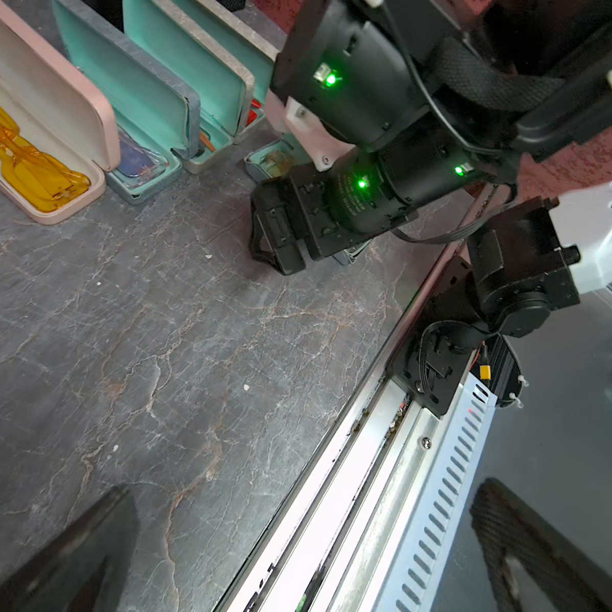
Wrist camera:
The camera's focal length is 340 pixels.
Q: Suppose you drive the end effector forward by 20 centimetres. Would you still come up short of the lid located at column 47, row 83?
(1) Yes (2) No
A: 1
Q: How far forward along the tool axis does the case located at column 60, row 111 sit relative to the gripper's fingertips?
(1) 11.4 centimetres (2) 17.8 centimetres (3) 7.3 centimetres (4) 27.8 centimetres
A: 4
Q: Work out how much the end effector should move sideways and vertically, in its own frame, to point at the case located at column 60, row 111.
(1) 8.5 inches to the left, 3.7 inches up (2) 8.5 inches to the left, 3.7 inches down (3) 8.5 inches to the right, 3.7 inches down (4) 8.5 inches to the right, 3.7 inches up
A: 1
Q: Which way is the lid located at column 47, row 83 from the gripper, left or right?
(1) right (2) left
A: 2
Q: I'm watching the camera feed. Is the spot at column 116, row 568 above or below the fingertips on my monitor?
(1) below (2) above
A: 1
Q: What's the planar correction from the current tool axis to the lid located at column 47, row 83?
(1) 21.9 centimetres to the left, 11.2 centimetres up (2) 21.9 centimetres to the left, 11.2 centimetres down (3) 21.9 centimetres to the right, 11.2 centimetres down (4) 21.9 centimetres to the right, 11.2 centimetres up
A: 1
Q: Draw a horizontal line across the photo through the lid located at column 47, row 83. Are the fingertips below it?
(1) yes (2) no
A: 1
